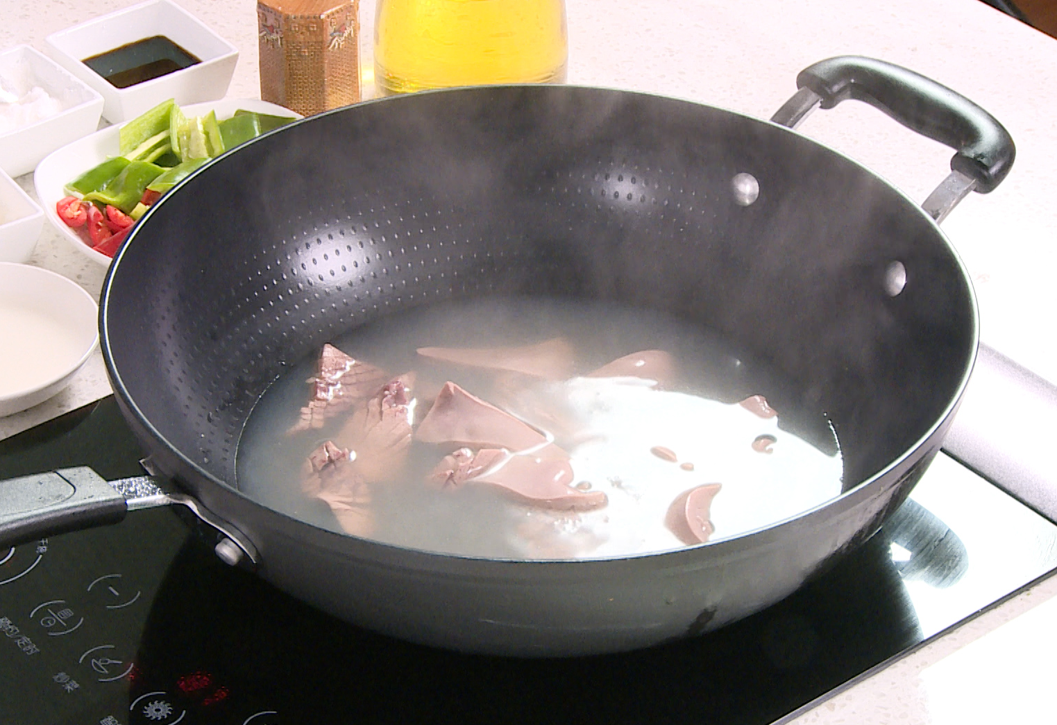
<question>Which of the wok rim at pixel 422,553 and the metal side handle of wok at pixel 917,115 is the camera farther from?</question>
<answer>the metal side handle of wok</answer>
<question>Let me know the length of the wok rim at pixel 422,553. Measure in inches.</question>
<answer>approx. 11.5in</answer>
